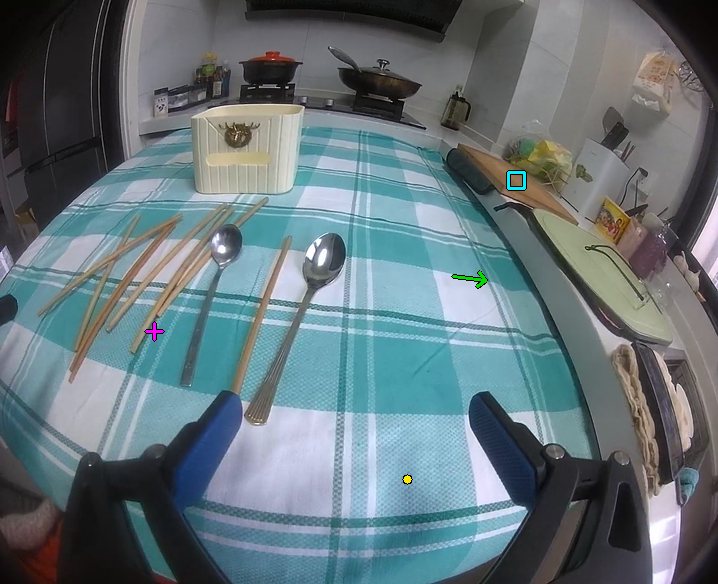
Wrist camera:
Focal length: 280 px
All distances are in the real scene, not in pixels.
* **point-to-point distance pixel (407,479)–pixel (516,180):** 23 inches
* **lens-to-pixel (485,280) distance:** 13 inches
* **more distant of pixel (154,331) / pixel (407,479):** pixel (154,331)
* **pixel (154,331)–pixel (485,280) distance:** 14 inches
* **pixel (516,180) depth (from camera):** 18 inches
